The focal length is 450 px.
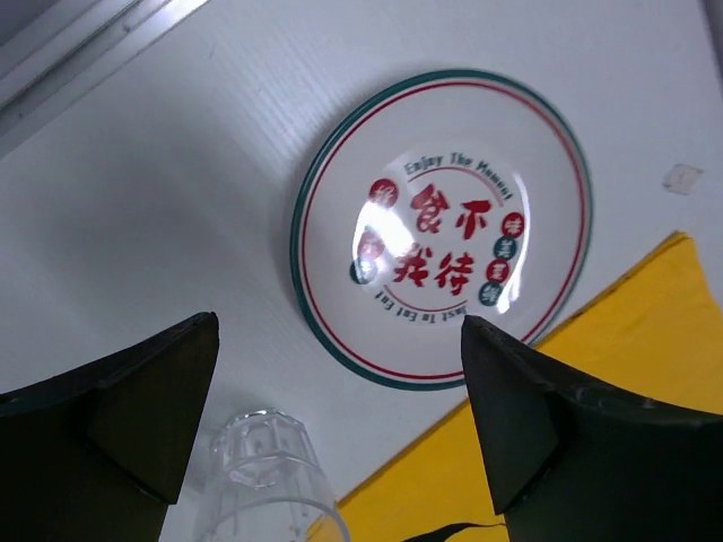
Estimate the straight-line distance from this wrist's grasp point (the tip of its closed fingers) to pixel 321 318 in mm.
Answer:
122

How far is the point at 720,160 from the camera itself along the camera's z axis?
1.079ft

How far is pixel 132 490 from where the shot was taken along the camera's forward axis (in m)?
0.094

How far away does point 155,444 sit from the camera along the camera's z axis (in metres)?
0.103

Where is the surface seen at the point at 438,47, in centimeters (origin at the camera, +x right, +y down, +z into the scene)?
(4.9, -13.1, 25.4)

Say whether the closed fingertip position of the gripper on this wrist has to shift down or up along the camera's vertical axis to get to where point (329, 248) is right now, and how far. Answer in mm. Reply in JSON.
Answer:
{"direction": "up", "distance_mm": 33}

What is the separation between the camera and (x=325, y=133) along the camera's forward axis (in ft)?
0.832

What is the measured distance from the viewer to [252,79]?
0.776 feet

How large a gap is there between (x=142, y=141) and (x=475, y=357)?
20.3 cm

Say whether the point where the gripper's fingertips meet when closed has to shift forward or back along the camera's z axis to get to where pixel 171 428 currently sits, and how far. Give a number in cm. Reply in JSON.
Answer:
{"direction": "back", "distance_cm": 3.8}

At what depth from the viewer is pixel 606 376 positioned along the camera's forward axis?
363 millimetres

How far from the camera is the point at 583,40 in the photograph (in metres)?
0.274

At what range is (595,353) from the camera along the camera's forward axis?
352 millimetres

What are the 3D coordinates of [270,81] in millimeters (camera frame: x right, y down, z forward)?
(-45, -105, 239)

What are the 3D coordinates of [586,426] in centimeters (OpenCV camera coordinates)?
(3.6, 2.3, 6.8)

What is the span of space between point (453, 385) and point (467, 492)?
112 millimetres

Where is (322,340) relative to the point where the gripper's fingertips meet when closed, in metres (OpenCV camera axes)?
(-0.013, 0.023, 0.121)

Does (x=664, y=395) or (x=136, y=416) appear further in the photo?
(x=664, y=395)

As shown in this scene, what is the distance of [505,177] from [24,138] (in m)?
0.272

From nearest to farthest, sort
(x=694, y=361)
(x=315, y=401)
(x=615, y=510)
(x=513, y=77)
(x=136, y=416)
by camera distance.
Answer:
(x=615, y=510) → (x=136, y=416) → (x=513, y=77) → (x=315, y=401) → (x=694, y=361)

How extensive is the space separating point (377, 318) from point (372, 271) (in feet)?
0.111

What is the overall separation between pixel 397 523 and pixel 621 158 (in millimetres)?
324

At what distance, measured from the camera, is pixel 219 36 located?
0.227 meters

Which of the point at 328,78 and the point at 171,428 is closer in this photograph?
the point at 171,428

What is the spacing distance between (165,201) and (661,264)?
1.177ft

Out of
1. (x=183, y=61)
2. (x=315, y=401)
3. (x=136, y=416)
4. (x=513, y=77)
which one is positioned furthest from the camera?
(x=315, y=401)

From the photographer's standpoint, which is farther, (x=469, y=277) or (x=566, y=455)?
(x=469, y=277)
